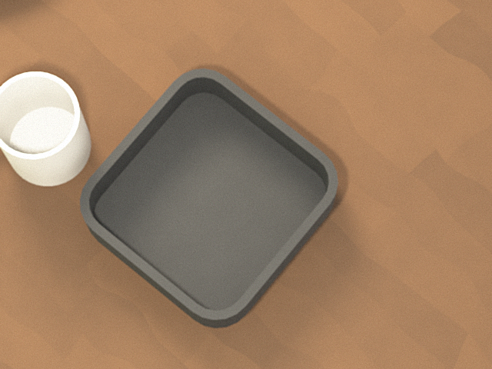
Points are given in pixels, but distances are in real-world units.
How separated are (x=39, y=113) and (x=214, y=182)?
15.3 cm

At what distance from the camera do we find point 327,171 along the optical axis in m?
1.117

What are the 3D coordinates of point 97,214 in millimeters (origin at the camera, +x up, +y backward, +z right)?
(-24, -1150, -119)

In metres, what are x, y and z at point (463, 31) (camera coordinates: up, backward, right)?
(0.127, -1.191, 0.179)

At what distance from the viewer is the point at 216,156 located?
116.2cm

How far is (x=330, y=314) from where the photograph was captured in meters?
1.133

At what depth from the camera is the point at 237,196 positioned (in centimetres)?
115.4

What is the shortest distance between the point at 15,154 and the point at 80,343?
0.161m

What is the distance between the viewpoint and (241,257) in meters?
1.141

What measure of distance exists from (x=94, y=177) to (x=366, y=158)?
220 millimetres

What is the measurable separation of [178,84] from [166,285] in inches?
6.31

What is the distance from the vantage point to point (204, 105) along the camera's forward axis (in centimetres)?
117.2

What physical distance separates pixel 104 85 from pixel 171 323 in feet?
0.670

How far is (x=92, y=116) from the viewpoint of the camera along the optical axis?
117.3 cm

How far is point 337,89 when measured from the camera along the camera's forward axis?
1179mm

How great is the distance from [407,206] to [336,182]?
7.4 centimetres

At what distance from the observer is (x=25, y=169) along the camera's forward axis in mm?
1115

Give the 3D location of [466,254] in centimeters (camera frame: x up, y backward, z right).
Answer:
(-5.6, -114.5, 17.5)
